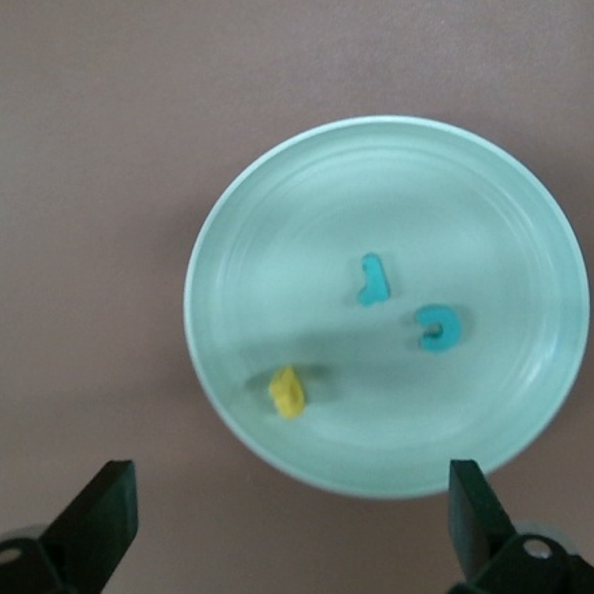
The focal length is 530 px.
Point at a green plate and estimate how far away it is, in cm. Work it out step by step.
Position in the image: (284, 224)
Endpoints: (184, 307), (589, 307)
Size in pixels = 589 − 184 = 405 px
True size ≈ 19.4 cm
Distance = focal length × true size / size in pixels = 530 × 19.4 / 405 = 25.4 cm
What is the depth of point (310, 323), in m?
0.28
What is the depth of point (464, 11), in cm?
24.3
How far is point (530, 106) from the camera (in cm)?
25.1
